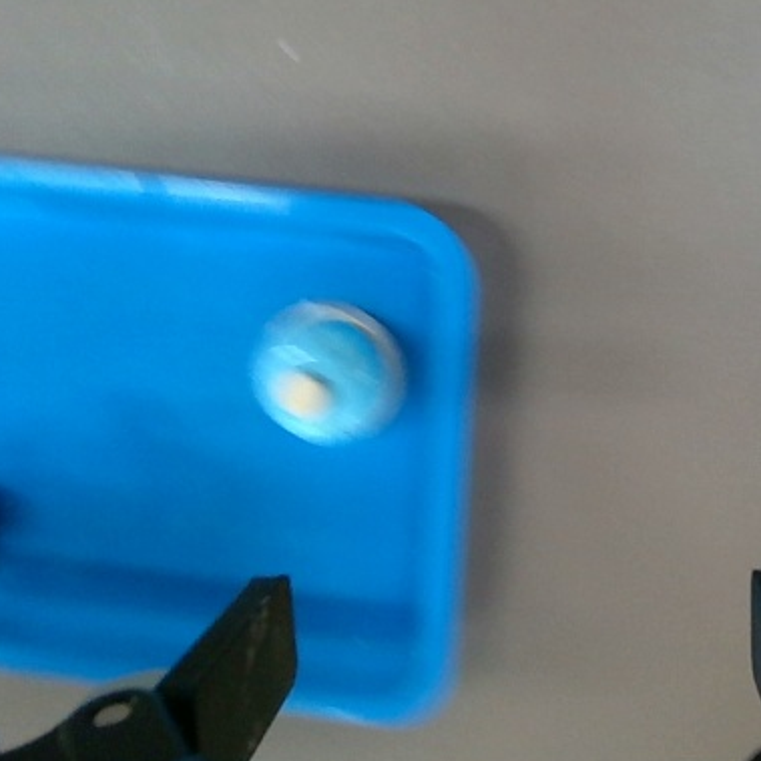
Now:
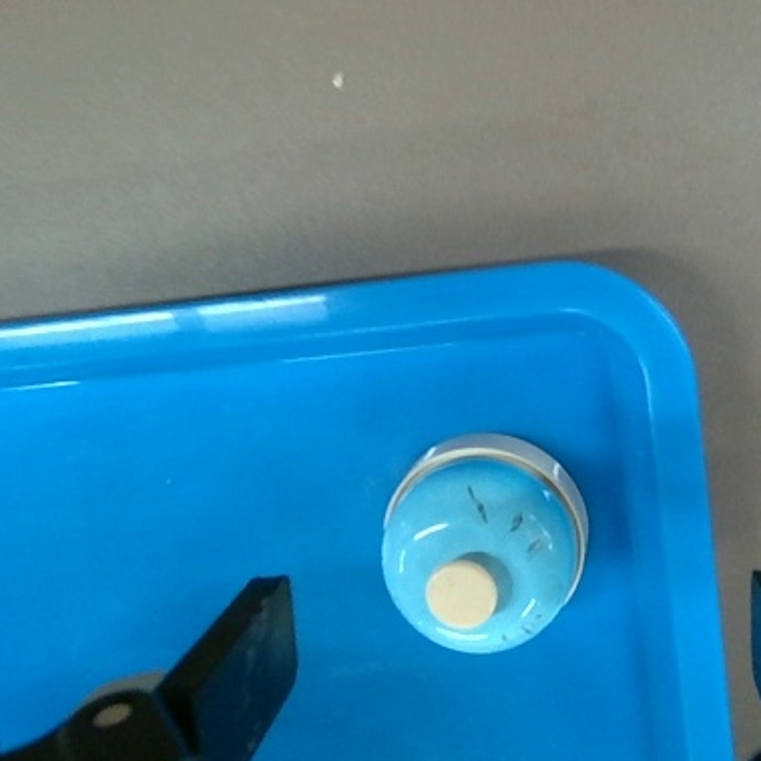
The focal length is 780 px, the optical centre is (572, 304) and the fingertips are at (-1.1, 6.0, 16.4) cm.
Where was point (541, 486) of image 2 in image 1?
[375, 348]
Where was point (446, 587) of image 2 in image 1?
[298, 391]
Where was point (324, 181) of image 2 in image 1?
[265, 112]
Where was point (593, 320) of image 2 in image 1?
[417, 246]
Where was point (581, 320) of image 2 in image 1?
[411, 244]
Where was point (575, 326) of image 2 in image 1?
[412, 248]
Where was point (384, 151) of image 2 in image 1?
[310, 102]
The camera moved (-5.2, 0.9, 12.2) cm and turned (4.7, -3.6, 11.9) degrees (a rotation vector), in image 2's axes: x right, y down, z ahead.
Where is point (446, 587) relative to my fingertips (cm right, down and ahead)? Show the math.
Same point in image 1: (298, 391)
Lens distortion: small
Corrected for the turn = (298, 391) rotated by (-4.7, 3.6, -11.9) degrees = (378, 504)
Shift in y = 504 - 587 = -83 px
Pixels from centre = 504 - 304 = 200 px
Depth = (focal length * move down - pixels from centre * move ahead) / shift = (780 * 0.9 - 200 * 12.2) / (-83) = (702 - 2440) / (-83) = -1738 / (-83) = 20.9 cm
Right of the camera = (x - centre x) * depth / focal length = (446 - 572) * 20.9 / 780 = -3.4 cm
Down from the camera = (y - centre y) * depth / focal length = (587 - 304) * 20.9 / 780 = 7.6 cm
From the fingertips = (right, down, depth) - fingertips = (-3.4, 7.6, 20.9) - (-1.1, 6.0, 16.4) = (-2.3, 1.6, 4.5) cm
Would closing now pinch that exact spot? no
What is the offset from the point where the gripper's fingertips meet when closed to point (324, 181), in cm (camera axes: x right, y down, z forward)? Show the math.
Same point in image 1: (265, 112)
Lens distortion: small
Corrected for the turn = (265, 112) rotated by (-4.7, 3.6, -11.9) degrees = (299, 241)
Shift in y = 241 - 181 = 60 px
Pixels from centre = 241 - 304 = -63 px
Depth = (focal length * move down - pixels from centre * move ahead) / shift = (780 * 0.9 - (-63) * 12.2) / 60 = (702 - (-768.6)) / 60 = 1470.6 / 60 = 24.5 cm
Right of the camera = (x - centre x) * depth / focal length = (324 - 572) * 24.5 / 780 = -7.8 cm
Down from the camera = (y - centre y) * depth / focal length = (181 - 304) * 24.5 / 780 = -3.9 cm
From the fingertips = (right, down, depth) - fingertips = (-7.8, -3.9, 24.5) - (-1.1, 6.0, 16.4) = (-6.7, -9.9, 8.1) cm
Would closing now pinch that exact spot? no
